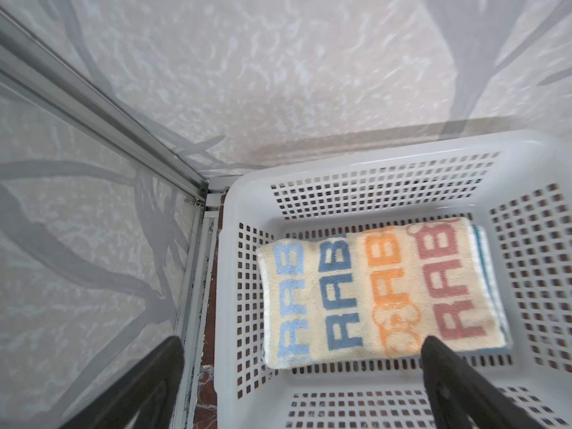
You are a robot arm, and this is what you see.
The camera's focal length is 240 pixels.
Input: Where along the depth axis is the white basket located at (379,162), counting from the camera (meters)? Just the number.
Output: 0.25
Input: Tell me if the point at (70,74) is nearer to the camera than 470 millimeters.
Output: yep
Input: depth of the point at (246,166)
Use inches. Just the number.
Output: 15
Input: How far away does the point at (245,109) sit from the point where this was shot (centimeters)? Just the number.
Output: 28
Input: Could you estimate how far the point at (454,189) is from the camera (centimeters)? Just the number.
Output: 29
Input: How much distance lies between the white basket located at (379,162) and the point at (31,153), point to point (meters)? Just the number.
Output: 0.33
